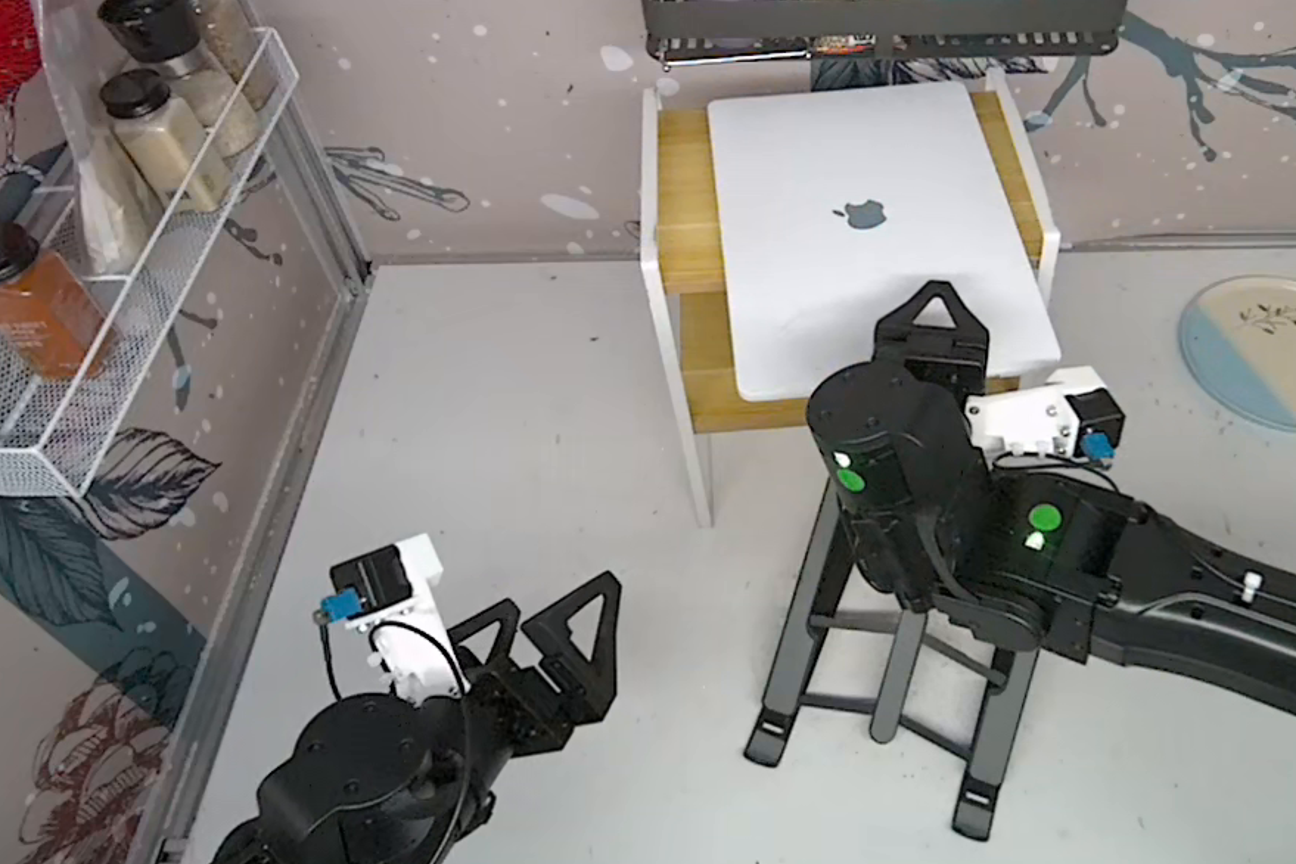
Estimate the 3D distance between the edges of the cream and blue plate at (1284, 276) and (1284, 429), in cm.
18.9
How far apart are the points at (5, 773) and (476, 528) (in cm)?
38.2
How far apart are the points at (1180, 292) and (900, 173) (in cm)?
52.0
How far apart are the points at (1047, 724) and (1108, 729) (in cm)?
4.8
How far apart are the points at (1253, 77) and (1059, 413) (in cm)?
69.7
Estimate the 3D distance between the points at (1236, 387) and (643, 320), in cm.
65.7
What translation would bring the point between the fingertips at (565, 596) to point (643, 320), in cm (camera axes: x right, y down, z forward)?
3.5, -17.6, 9.2
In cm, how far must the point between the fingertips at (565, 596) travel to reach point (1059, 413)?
32.7
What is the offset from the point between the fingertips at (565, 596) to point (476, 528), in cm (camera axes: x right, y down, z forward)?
-15.8, 1.5, 33.2
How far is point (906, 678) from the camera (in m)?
0.864
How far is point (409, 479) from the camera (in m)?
1.059
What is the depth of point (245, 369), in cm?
118.2
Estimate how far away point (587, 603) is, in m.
0.622
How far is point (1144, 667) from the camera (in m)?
0.503
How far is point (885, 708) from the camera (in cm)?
86.1
